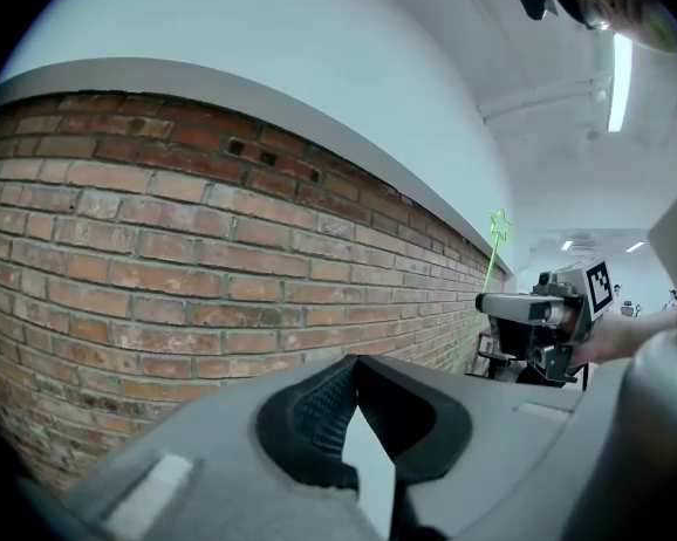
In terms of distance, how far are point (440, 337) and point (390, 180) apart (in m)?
0.815

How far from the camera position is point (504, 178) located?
119.1 cm

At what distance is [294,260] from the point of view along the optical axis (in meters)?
0.401

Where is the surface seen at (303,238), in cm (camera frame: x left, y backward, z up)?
(8.1, -41.0, 7.6)

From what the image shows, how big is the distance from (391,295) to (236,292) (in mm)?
464

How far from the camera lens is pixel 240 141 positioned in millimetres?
314

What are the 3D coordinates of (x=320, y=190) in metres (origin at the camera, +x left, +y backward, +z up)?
(0.047, -0.425, 0.203)

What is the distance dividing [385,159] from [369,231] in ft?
0.676

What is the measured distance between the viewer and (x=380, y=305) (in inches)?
21.78

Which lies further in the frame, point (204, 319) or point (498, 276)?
point (498, 276)

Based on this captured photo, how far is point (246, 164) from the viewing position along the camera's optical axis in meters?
0.328

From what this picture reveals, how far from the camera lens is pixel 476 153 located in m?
0.718

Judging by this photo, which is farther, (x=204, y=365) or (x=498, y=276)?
(x=498, y=276)

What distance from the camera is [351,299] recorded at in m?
0.492

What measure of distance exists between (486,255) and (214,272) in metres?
1.825

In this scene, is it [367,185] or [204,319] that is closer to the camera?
[204,319]

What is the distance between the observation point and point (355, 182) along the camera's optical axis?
481 mm

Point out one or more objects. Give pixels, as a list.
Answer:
- star stick (491, 255)
